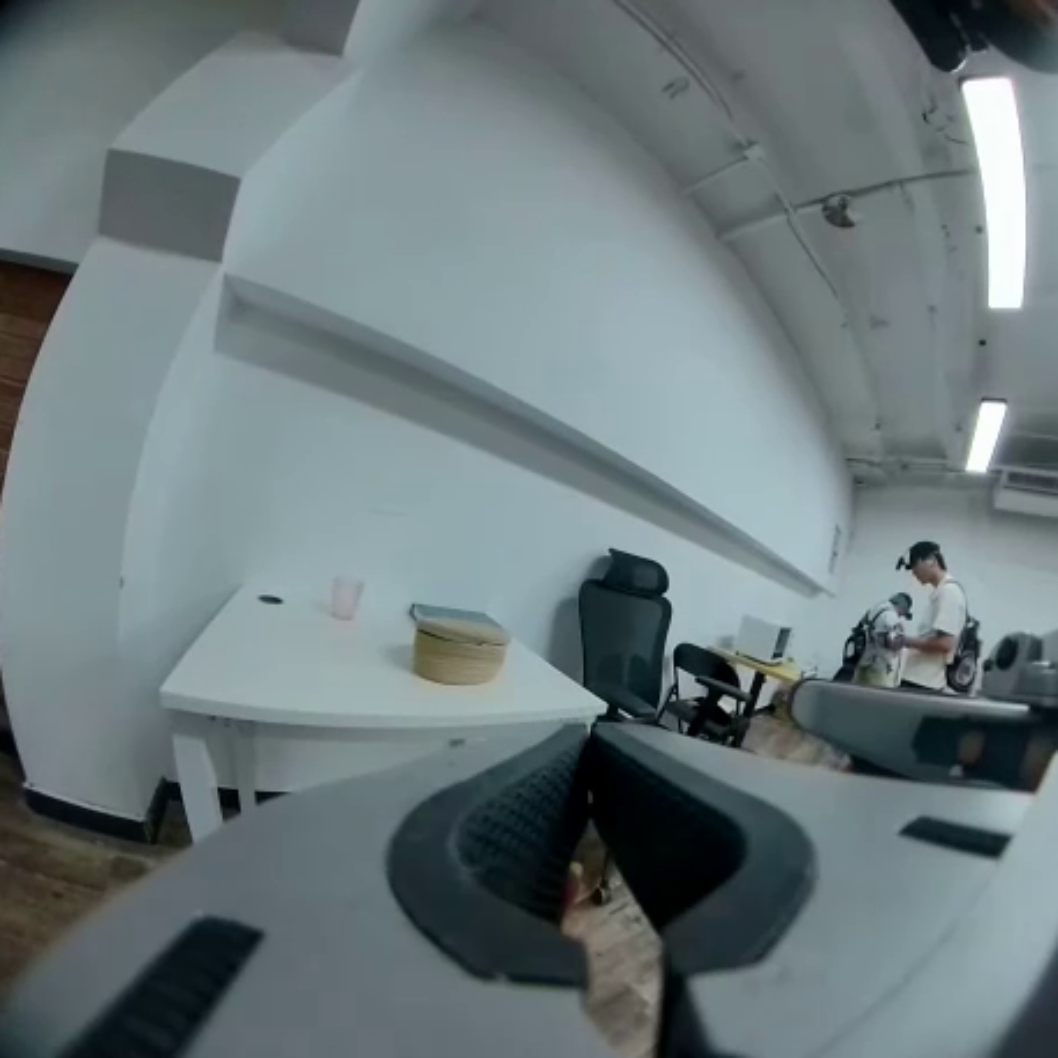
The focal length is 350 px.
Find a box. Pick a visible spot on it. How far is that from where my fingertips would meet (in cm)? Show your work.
Where the fingertips would meet: pixel (607, 704), depth ≈ 11.0 cm
Box: pixel (457, 642), depth ≈ 65.7 cm
Forward = object depth - fingertip depth = 65.7 - 11.0 = 54.7 cm
Right of the fingertips ≈ -25.8 cm
Down from the fingertips ≈ 14.2 cm
Distance = sqrt(forward^2 + right^2 + down^2) = sqrt(54.7^2 + (-25.8)^2 + 14.2^2) = 62.1 cm
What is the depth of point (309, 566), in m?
0.847
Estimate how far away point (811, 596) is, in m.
3.745
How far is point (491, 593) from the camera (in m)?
1.229
